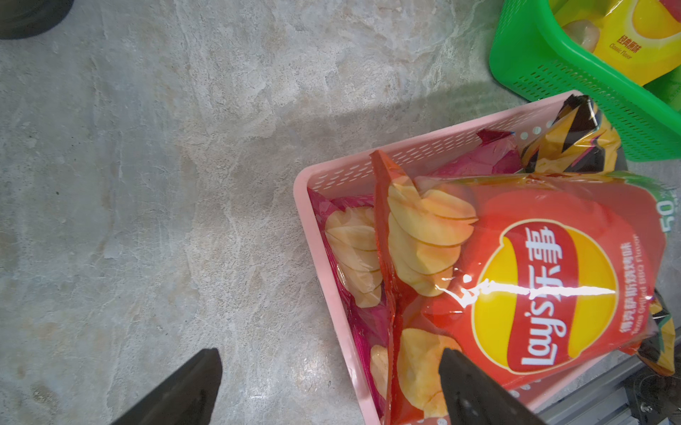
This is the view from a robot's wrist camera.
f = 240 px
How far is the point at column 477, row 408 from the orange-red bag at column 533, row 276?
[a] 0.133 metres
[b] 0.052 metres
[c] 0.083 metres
c
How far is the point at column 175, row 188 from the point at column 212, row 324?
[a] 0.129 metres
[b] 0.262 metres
a
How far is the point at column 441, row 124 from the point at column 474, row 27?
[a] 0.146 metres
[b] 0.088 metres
a
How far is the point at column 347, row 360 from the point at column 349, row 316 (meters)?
0.029 metres
